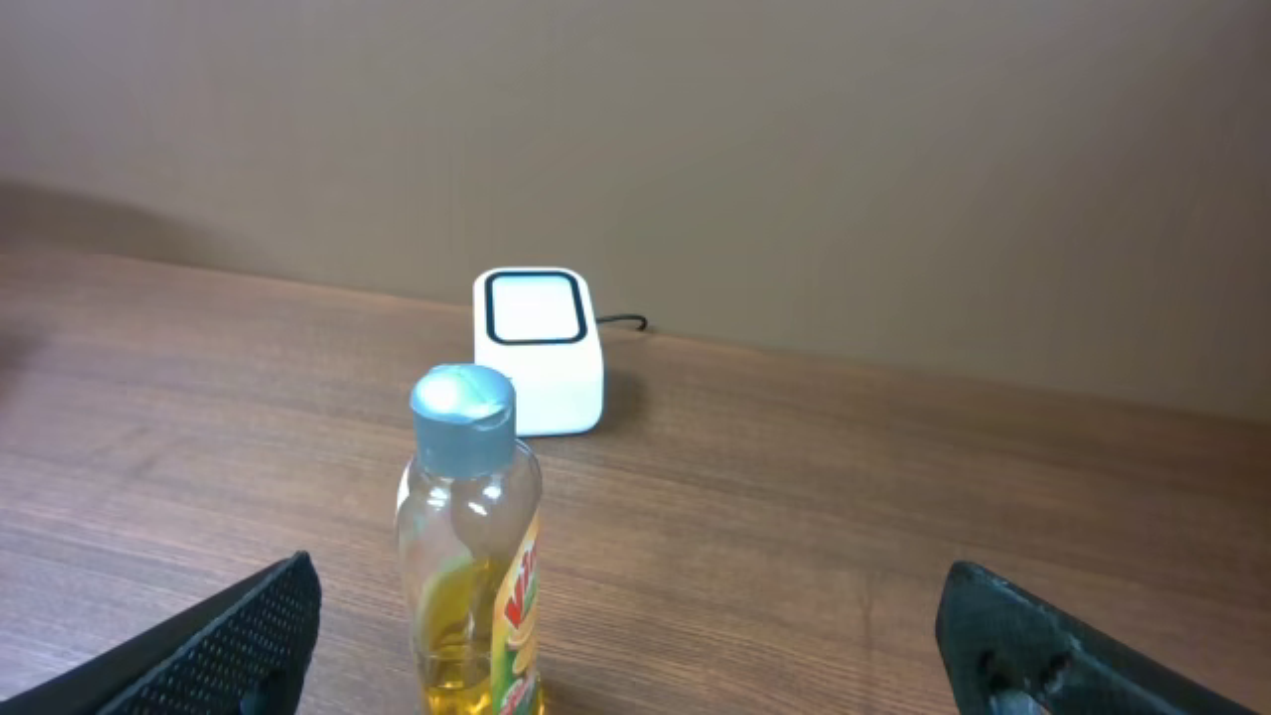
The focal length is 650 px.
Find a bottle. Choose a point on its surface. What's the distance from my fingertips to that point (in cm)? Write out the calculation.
Where the fingertips would meet: pixel (628, 592), depth: about 9.5 cm
Bottle: pixel (473, 479), depth: about 19.4 cm
Ahead = object depth - fingertip depth = 19.4 - 9.5 = 9.9 cm
Right of the fingertips: about -4.7 cm
Down from the fingertips: about 0.3 cm
Total distance = sqrt(ahead^2 + right^2 + down^2) = sqrt(9.9^2 + (-4.7)^2 + 0.3^2) = 11.0 cm
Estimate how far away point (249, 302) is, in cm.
64.8
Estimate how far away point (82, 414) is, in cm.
45.3
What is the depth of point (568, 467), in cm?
43.3
